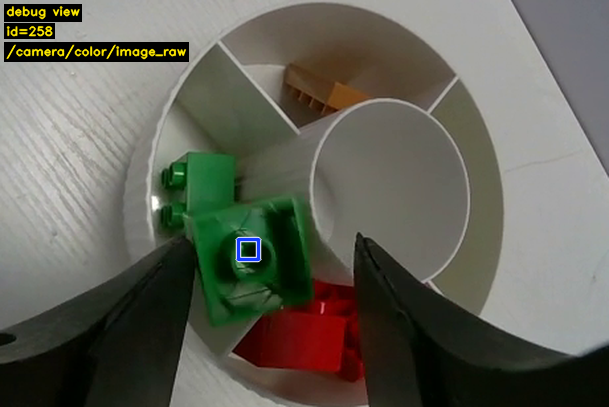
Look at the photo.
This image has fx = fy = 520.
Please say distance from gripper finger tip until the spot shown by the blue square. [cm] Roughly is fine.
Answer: 2 cm
